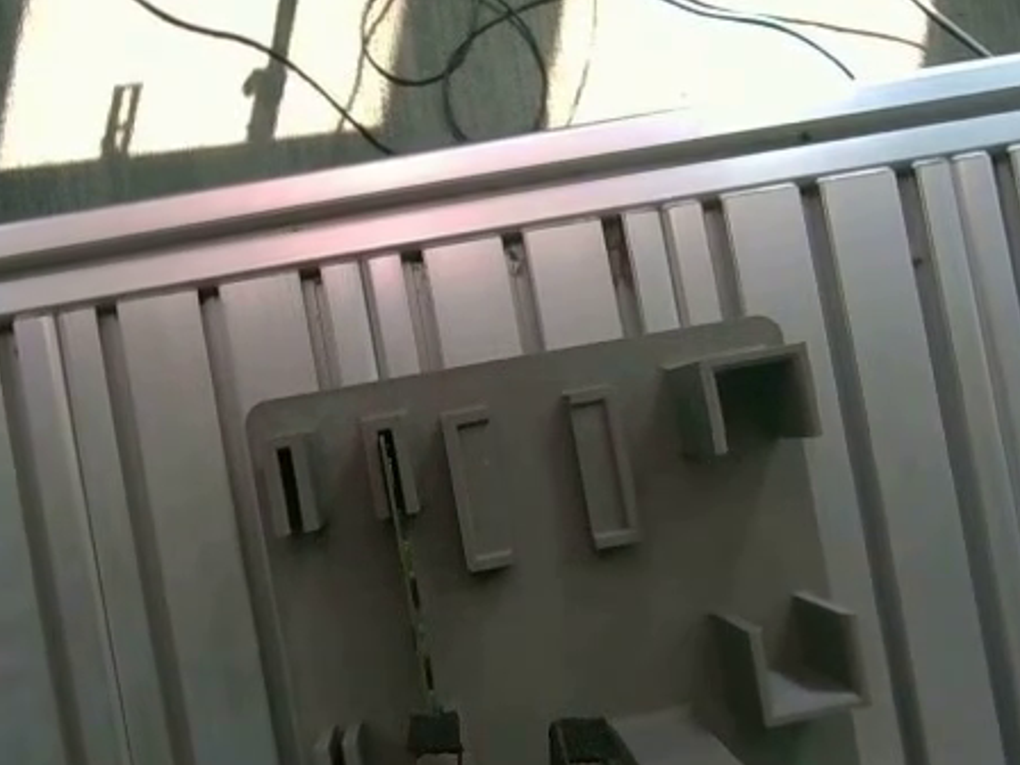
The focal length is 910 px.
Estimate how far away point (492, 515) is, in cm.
32.9
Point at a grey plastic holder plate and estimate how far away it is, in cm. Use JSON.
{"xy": [581, 549], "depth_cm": 33.8}
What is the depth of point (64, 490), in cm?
34.3
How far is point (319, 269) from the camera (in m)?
0.349
